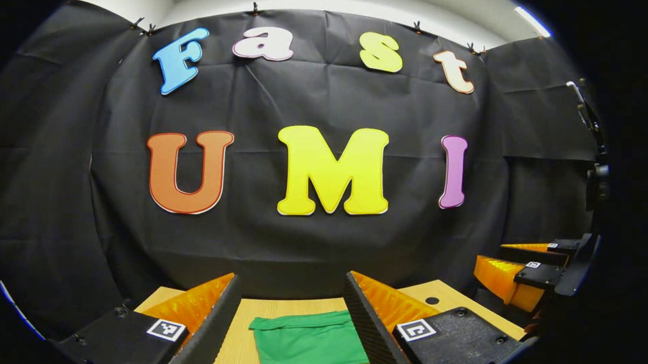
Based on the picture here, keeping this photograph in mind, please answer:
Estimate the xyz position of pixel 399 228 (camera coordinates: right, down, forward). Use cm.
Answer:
(24.5, 16.5, 64.9)

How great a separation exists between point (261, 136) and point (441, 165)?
58.2 cm

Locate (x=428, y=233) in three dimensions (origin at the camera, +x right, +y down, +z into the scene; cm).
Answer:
(36.0, 19.1, 65.7)

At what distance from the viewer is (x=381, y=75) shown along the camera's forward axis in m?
0.665

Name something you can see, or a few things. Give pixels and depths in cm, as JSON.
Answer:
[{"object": "black cloth wall", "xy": [298, 239], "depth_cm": 58.4}, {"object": "green shirt", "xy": [308, 345], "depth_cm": 34.8}]

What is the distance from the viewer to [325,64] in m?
0.628

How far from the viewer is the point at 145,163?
0.505 metres

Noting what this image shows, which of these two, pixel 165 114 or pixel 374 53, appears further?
pixel 374 53

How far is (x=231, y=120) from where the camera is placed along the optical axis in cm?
56.8

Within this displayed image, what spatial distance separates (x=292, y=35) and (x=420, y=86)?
1.664ft

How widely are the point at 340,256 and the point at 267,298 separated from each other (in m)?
0.278

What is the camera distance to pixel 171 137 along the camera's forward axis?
0.526 meters

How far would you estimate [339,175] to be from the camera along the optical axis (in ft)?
2.004

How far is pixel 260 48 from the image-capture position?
1.911ft

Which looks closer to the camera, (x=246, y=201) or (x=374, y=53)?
(x=246, y=201)

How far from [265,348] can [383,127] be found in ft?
2.492

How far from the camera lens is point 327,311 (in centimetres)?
52.8

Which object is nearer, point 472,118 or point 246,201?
point 246,201
